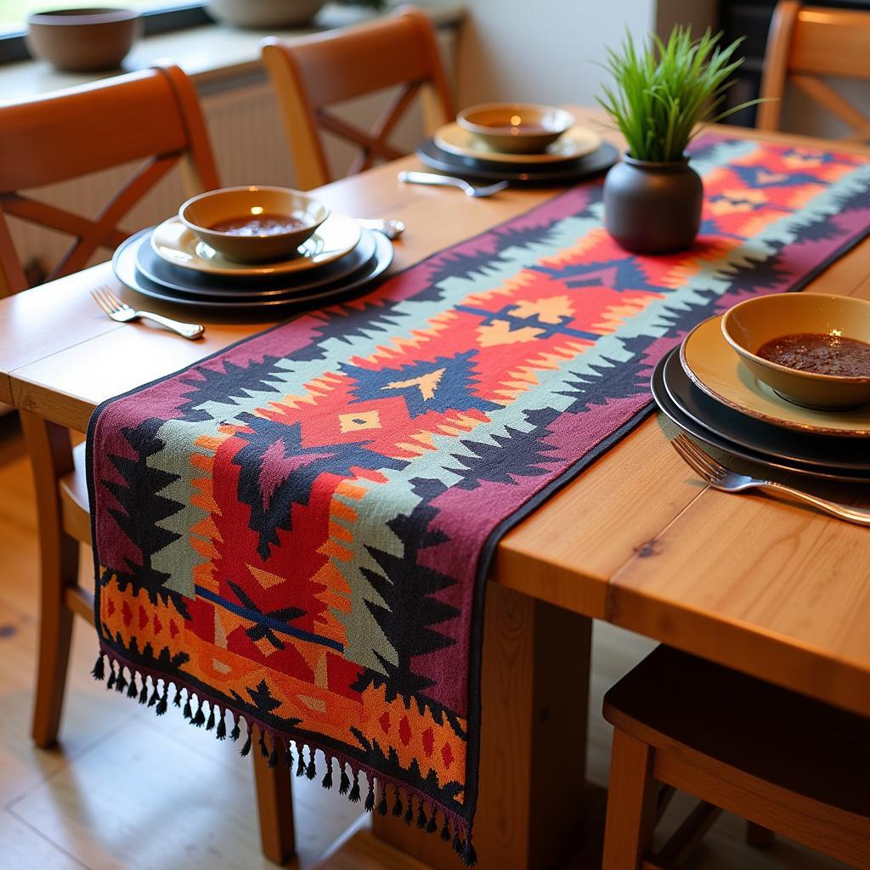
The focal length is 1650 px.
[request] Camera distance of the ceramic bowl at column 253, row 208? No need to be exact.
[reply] I'd say 1.7 metres.
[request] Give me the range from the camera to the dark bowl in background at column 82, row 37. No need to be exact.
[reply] I'd estimate 2.7 metres.
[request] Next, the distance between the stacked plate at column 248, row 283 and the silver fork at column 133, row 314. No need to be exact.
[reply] approx 0.1 metres
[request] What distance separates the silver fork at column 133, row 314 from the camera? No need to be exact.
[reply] 1.6 metres from the camera.
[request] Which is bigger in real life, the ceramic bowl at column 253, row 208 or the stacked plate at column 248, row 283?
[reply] The stacked plate is the larger one.
